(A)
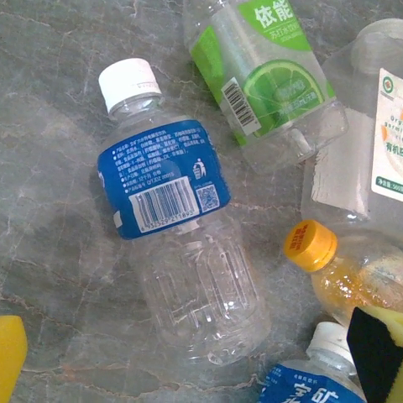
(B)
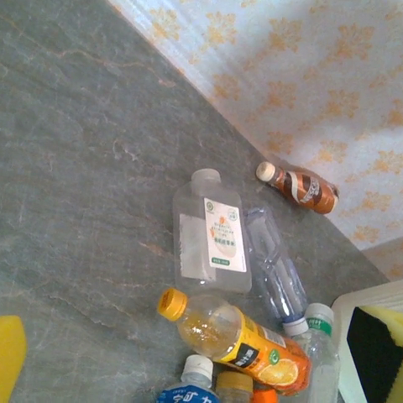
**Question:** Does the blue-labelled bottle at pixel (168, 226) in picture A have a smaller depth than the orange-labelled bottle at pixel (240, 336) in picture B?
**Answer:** yep

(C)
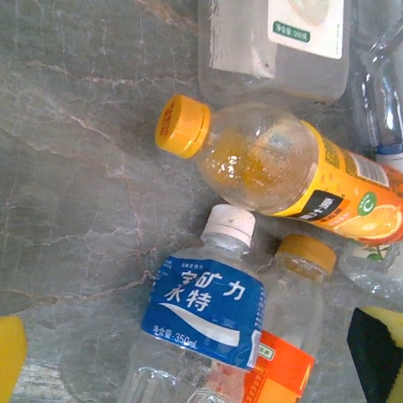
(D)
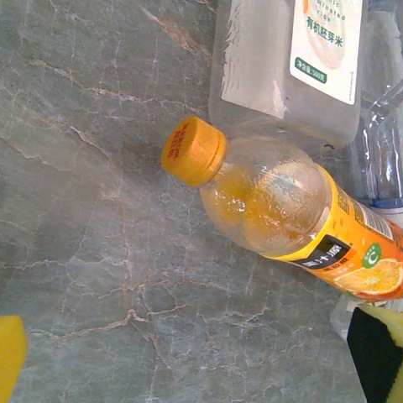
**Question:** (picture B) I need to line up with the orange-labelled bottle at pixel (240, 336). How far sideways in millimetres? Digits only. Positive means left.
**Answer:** -58

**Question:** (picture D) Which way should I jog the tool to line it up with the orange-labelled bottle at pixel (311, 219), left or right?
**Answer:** right

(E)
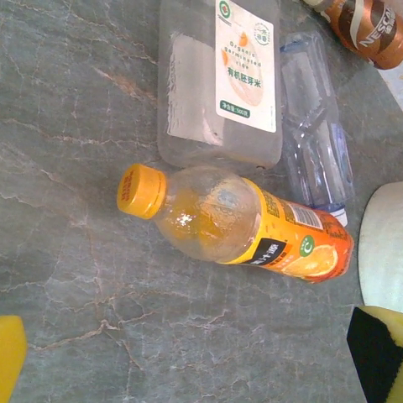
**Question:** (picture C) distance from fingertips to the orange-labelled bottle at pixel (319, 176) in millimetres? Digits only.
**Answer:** 128

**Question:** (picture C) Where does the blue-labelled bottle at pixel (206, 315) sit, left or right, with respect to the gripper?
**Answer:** right

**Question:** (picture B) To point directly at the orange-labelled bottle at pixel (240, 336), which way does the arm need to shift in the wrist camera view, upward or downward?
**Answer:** down

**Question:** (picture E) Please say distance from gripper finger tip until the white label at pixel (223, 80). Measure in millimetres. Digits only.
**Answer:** 170

